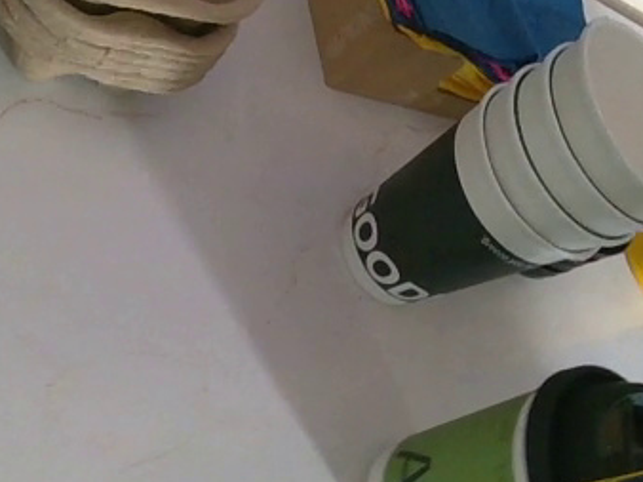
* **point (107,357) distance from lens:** 30.2 centimeters
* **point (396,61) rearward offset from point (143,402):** 14.0 centimeters
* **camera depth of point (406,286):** 39.6 centimeters
